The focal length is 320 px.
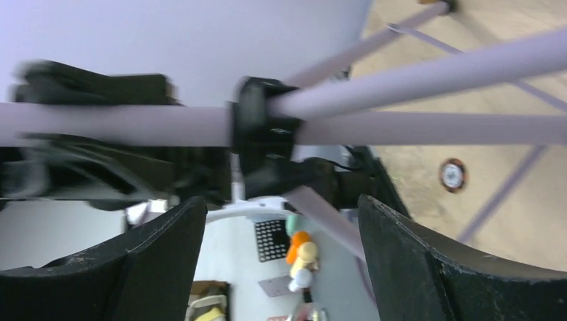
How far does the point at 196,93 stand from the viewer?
2.197 feet

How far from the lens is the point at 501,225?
30.2cm

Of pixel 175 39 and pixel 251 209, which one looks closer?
pixel 251 209

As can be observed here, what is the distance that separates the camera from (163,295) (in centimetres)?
9.5

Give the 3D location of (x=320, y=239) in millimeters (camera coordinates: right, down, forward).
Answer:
(91, 197, 788)

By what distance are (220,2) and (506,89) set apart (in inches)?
18.13

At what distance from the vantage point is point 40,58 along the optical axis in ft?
1.839

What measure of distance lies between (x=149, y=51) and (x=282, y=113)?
21.82 inches

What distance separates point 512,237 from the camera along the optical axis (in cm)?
29.1

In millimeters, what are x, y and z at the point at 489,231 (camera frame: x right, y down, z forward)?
(207, 72, 315)

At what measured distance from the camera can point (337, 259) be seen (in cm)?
68.8

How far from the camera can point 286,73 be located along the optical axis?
0.675m

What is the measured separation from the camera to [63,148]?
0.121m

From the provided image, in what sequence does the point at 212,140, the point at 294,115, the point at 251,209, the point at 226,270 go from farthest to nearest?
the point at 226,270
the point at 251,209
the point at 212,140
the point at 294,115

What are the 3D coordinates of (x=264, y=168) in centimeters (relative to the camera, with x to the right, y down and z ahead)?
(-0.8, 0.4, 14.0)

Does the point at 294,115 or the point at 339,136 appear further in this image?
the point at 339,136

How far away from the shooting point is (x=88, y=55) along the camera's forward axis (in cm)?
57.2

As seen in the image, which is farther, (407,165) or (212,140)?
(407,165)

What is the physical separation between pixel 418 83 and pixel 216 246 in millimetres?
2687

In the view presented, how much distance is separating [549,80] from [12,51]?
758 millimetres

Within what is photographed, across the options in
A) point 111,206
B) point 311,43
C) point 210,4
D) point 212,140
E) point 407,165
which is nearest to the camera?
point 212,140

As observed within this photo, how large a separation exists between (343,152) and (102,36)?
0.483 meters

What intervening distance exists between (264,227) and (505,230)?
2324 millimetres
